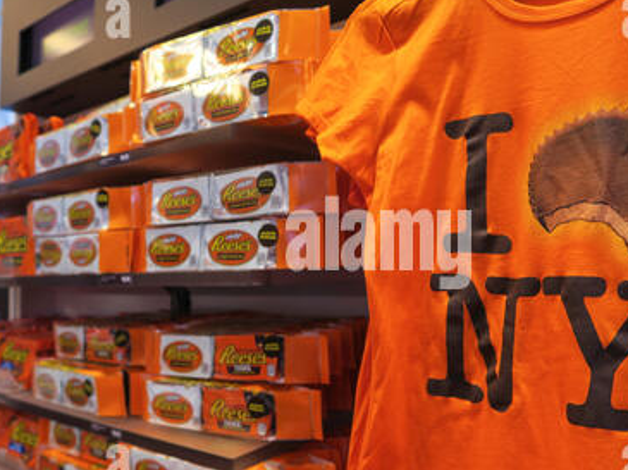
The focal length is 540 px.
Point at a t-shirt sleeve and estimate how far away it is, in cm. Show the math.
Position in the image: (353, 97)
Opposite edges: (344, 169), (363, 4)
Apparent size = √((363 − 344)² + (169 − 4)²) = 166 px
True size ≈ 16.2 cm
Depth = focal length × true size / apparent size = 540 × 16.2 / 166 = 52.7 cm
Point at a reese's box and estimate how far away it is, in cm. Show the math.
Position in the image: (243, 355)
Opposite edges: (152, 352), (327, 358)
Apparent size = √((327 − 152)² + (358 − 352)²) = 175 px
True size ≈ 22.3 cm
Depth = focal length × true size / apparent size = 540 × 22.3 / 175 = 68.8 cm
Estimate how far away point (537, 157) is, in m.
0.46
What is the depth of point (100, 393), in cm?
81.7
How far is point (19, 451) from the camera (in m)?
1.01
